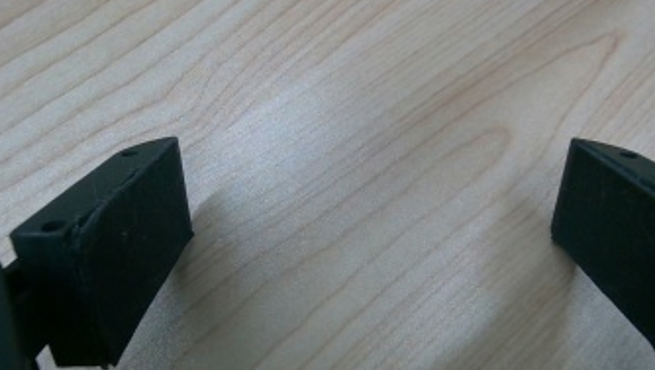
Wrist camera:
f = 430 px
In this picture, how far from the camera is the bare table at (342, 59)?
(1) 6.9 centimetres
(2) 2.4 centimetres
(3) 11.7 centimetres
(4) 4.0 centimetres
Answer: 3
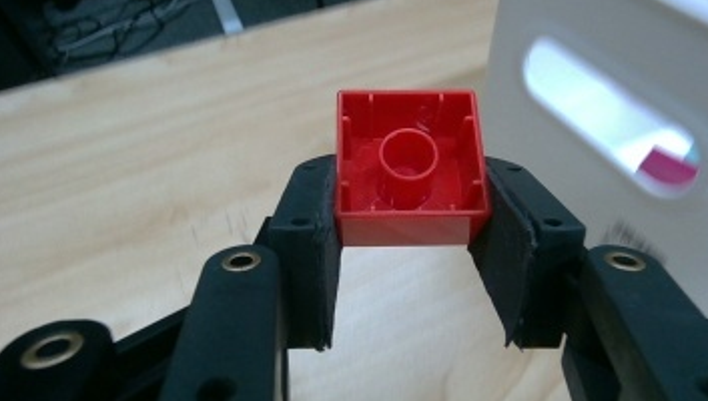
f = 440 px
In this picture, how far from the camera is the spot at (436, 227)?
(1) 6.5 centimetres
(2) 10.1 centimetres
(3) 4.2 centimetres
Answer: 2
